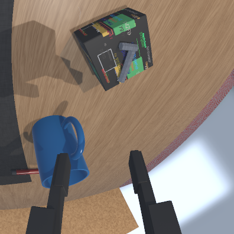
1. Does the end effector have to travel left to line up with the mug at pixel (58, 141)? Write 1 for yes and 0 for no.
1
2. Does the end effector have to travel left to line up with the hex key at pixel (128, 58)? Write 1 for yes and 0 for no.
0
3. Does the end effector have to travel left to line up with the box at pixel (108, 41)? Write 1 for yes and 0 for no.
0
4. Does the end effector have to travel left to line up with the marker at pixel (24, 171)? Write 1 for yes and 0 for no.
1
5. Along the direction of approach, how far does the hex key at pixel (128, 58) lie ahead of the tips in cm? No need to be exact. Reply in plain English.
The axial distance from the jaws to the hex key at pixel (128, 58) is 7 centimeters.
